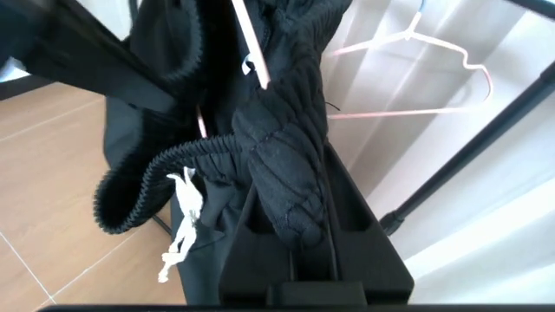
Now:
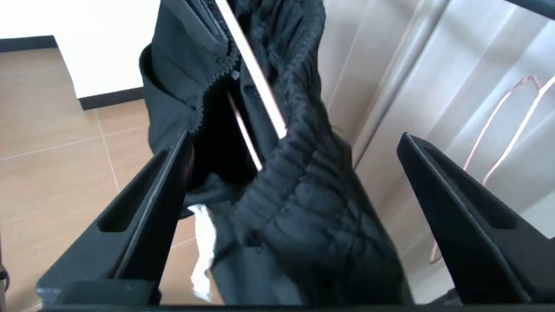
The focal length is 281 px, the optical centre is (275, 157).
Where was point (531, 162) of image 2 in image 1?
[412, 99]
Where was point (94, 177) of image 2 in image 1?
out of view
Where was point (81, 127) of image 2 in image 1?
out of view
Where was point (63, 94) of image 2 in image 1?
out of view
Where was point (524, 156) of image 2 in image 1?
[406, 95]
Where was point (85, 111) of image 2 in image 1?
out of view
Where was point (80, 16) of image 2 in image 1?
out of view
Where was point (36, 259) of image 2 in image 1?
out of view
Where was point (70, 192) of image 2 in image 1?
out of view
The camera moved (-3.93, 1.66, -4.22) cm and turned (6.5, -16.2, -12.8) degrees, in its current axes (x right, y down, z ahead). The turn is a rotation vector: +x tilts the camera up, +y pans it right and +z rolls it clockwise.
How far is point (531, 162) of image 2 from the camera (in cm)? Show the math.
In image 1: (412, 99)
Lens distortion: too large to triangulate
Depth by eye ~ 59.8 cm
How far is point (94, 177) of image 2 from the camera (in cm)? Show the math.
In image 1: out of view, so can't triangulate
Depth by eye ~ 134.9 cm
